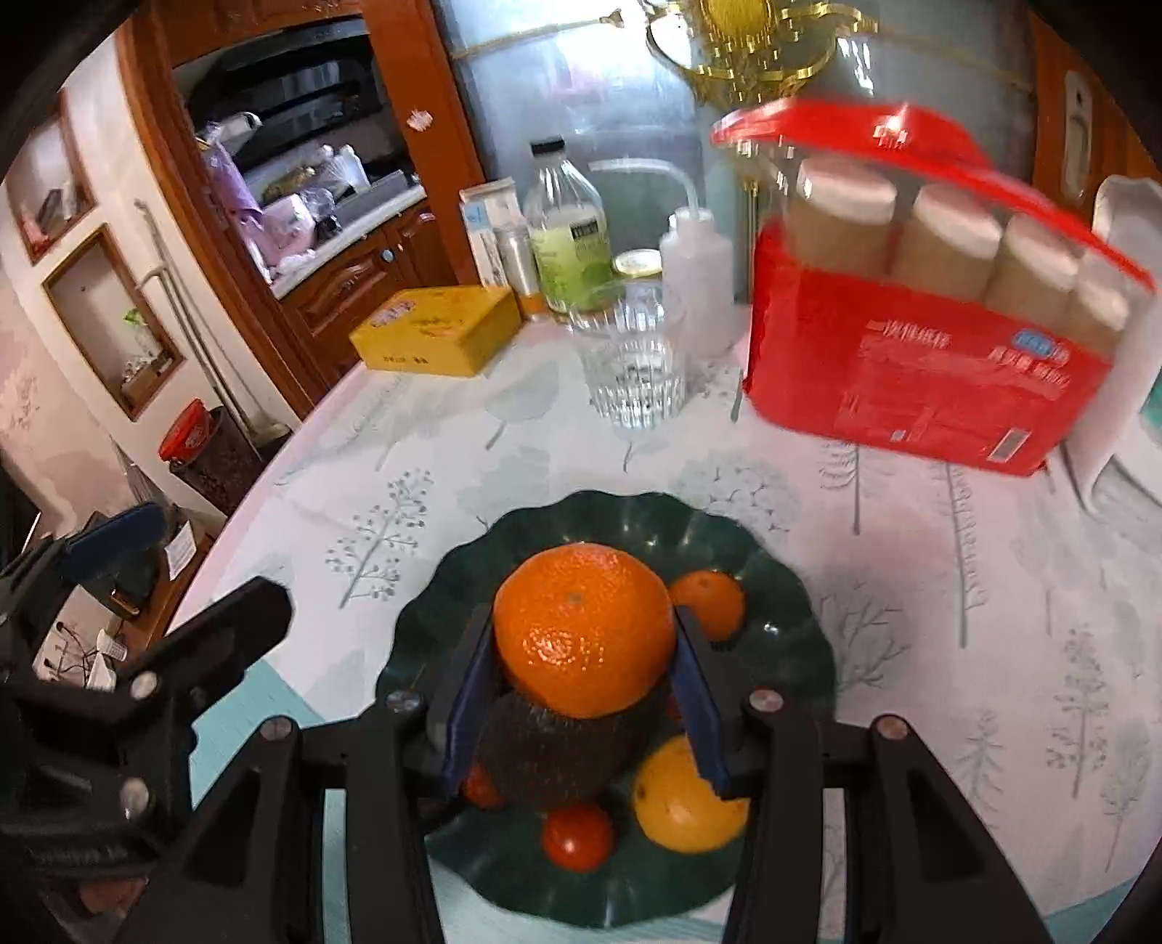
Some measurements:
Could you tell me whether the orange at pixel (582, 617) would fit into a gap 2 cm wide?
no
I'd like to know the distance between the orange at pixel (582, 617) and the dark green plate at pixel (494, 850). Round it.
about 17 cm
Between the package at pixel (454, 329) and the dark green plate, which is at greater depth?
the package
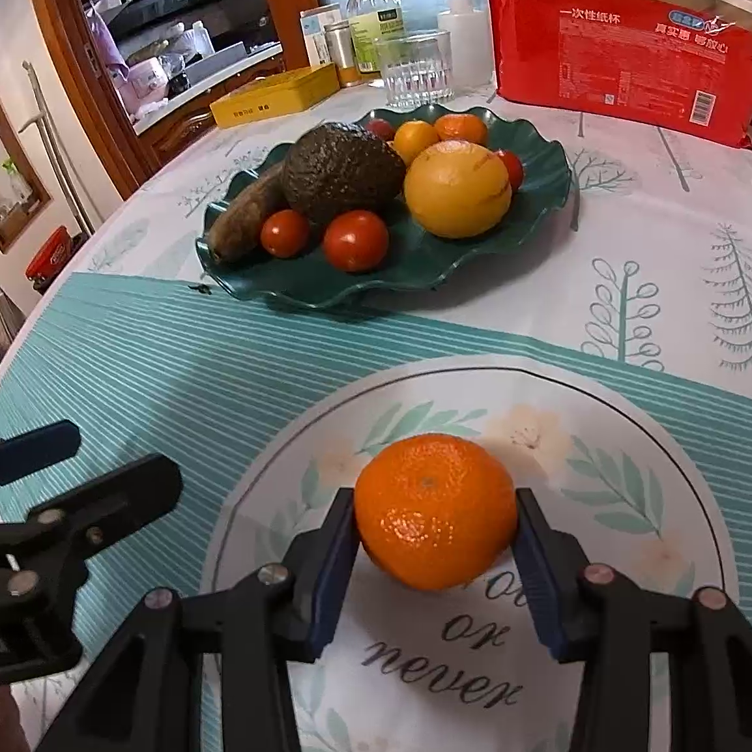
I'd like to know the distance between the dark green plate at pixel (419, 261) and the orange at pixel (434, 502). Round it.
about 14 cm
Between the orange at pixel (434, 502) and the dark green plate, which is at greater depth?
the dark green plate
